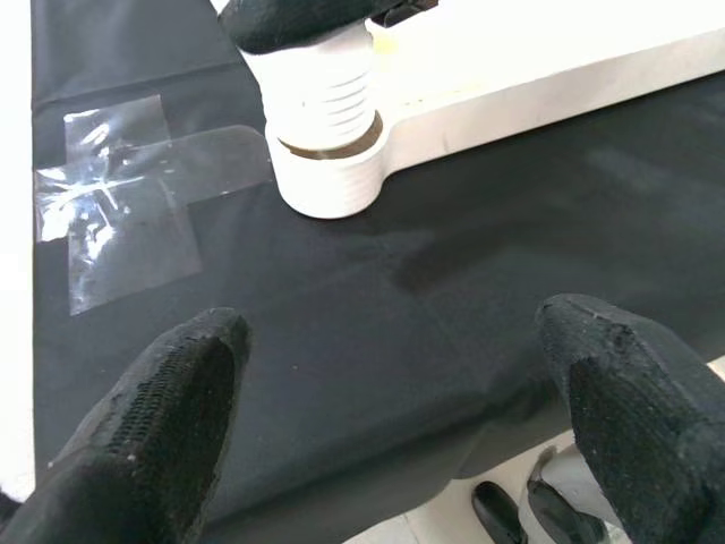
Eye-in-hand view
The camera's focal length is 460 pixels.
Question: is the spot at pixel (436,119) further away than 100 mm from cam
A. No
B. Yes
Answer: B

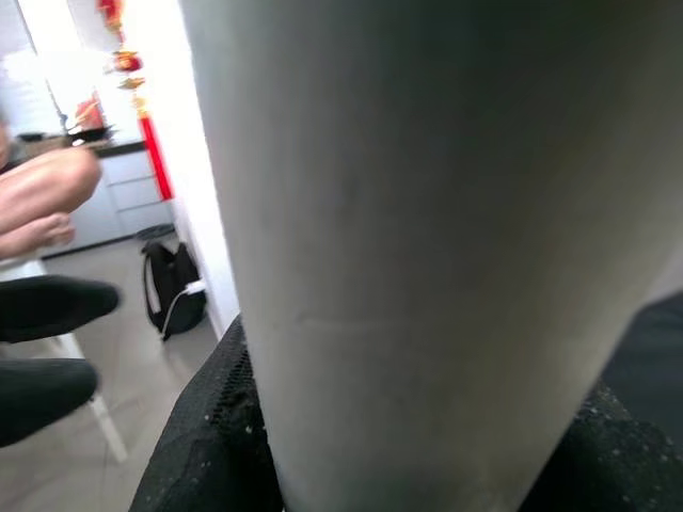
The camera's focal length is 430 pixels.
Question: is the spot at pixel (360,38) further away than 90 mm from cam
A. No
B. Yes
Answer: A

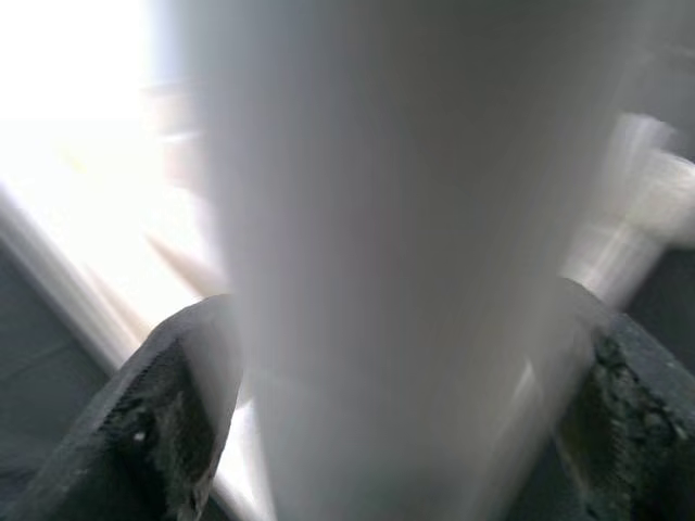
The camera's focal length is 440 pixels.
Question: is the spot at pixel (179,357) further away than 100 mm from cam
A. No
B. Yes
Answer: A

